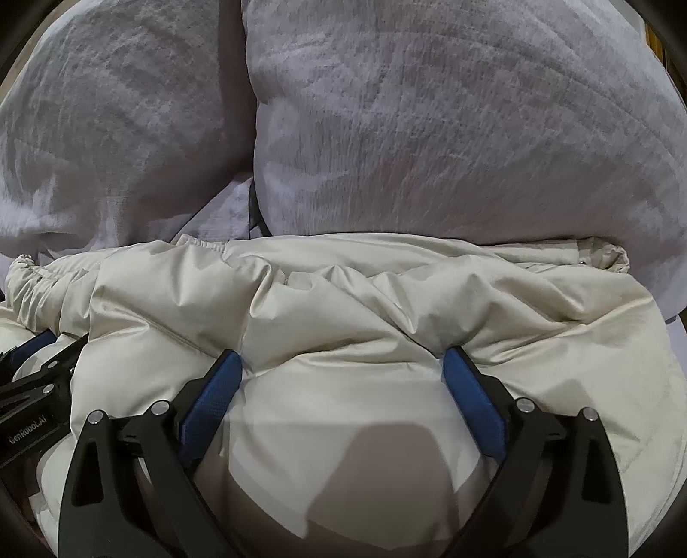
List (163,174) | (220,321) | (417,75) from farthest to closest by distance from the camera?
(163,174), (220,321), (417,75)

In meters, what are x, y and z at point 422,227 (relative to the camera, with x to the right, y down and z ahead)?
(0.035, -0.023, 0.113)

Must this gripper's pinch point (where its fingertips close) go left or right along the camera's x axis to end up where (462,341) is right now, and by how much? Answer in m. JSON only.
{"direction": "right", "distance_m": 0.048}

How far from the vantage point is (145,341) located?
87 millimetres

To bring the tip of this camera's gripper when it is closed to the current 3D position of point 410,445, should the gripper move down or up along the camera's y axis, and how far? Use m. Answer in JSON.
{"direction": "down", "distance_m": 0.022}

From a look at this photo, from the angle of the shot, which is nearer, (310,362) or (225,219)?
(310,362)

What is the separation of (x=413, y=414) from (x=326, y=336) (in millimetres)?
44

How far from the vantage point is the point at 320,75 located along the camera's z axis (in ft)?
0.287

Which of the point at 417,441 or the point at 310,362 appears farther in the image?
the point at 310,362

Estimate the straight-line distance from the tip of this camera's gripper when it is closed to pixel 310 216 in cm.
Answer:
7.2

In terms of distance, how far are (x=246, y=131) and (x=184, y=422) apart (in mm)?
178

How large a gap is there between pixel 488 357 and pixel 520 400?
3.3 centimetres

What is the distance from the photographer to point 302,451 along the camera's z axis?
0.076m

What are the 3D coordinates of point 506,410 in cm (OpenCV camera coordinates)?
(5.1, 4.1, 6.3)

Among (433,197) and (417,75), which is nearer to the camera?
(417,75)

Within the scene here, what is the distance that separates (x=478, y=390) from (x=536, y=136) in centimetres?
9.8

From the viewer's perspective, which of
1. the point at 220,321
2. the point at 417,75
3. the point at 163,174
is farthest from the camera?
the point at 163,174

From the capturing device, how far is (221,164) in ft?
0.536

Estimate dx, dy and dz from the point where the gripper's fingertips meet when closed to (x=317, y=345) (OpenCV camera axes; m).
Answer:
(-0.011, -0.010, -0.028)

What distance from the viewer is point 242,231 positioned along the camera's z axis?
0.172 metres

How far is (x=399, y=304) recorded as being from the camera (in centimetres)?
10.2

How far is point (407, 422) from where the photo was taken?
8.3 cm

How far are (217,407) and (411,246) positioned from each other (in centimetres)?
10.5

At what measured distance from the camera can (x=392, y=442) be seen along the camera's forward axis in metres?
0.078

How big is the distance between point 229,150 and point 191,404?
0.164 meters

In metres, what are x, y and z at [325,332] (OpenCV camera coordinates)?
(-0.007, 0.020, 0.098)

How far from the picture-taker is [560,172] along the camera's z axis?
0.075m
